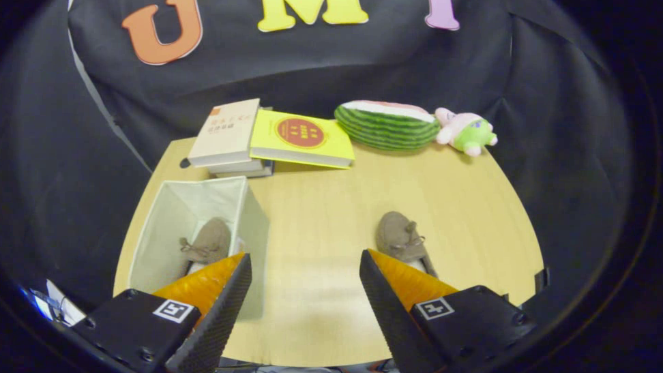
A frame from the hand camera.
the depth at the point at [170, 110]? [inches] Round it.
25 inches

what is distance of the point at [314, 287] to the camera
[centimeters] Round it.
38 centimeters

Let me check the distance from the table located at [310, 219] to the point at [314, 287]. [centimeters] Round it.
17 centimeters

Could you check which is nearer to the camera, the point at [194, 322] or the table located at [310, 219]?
the point at [194, 322]

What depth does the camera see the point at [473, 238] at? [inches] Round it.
16 inches

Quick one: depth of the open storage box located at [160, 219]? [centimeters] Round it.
32 centimeters

